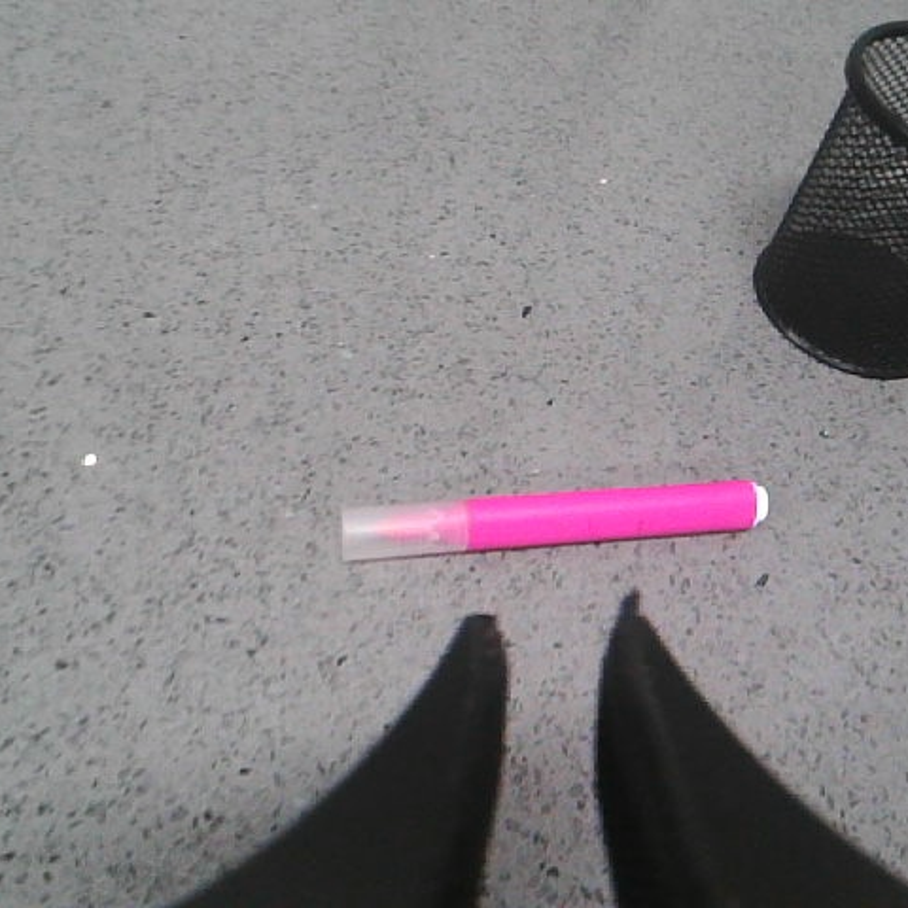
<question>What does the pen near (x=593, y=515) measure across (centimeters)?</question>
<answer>~1.5 centimeters</answer>
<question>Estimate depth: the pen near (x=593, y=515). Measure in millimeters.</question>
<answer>~277 millimeters</answer>
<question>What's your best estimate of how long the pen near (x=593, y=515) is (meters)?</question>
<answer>~0.130 meters</answer>
